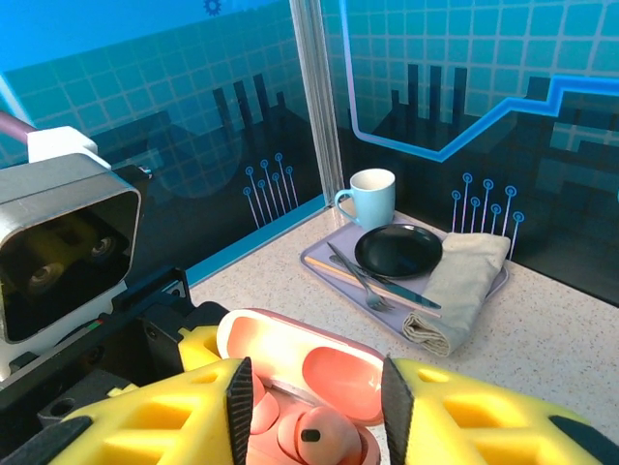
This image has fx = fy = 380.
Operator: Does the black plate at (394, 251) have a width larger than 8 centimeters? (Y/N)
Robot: Y.
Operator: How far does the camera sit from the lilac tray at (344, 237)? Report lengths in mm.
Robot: 738 millimeters.
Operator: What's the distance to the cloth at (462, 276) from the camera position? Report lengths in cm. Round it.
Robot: 58 centimeters.
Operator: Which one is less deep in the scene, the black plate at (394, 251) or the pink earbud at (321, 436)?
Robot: The pink earbud.
